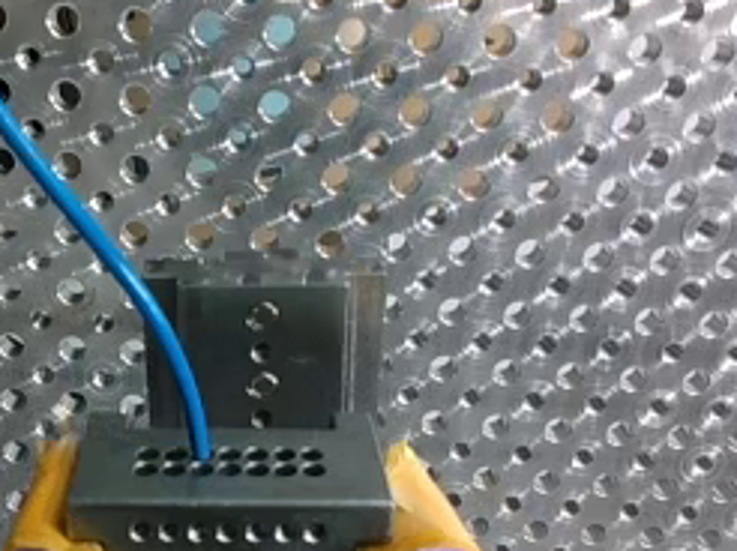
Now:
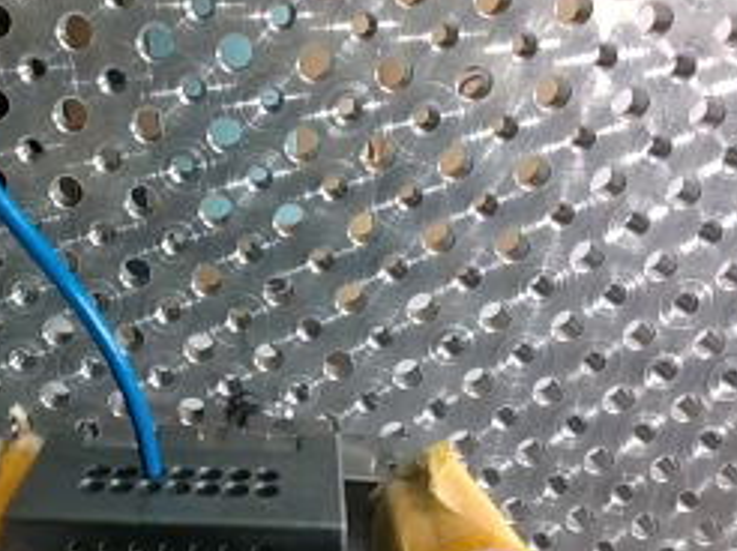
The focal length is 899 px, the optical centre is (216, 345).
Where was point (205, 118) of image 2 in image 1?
[187, 13]
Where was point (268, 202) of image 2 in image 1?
[252, 89]
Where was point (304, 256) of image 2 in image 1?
[290, 140]
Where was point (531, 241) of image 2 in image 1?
[503, 109]
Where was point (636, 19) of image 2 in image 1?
out of view
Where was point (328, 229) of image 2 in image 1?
[310, 113]
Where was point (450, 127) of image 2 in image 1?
[418, 4]
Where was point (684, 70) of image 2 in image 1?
out of view
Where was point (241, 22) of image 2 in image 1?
out of view
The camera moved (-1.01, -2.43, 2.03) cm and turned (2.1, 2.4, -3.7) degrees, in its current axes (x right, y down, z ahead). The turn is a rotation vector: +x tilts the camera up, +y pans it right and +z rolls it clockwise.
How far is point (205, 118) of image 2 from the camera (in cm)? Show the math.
Match in image 1: (187, 13)
Lens distortion: small
With the camera's turn undone = (187, 13) rotated by (-2.1, -2.4, 3.7) degrees = (170, 47)
Disparity in y = 47 − 118 = -71 px
Pixels from centre = 47 − 345 = -298 px
Depth = (focal length × move down − pixels from centre × move ahead) ÷ disparity = (899 × (-2.43) − (-298) × 2.03) ÷ (-71) = (-2184.57 − (-604.94)) ÷ (-71) = -1579.63 ÷ (-71) = 22.2 cm
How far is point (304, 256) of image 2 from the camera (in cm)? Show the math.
Match in image 1: (290, 140)
Lens distortion: small
With the camera's turn undone = (290, 140) rotated by (-2.1, -2.4, 3.7) degrees = (264, 179)
Disparity in y = 179 − 256 = -77 px
Pixels from centre = 179 − 345 = -166 px
Depth = (focal length × move down − pixels from centre × move ahead) ÷ disparity = (899 × (-2.43) − (-166) × 2.03) ÷ (-77) = (-2184.57 − (-336.98)) ÷ (-77) = -1847.59 ÷ (-77) = 24.0 cm
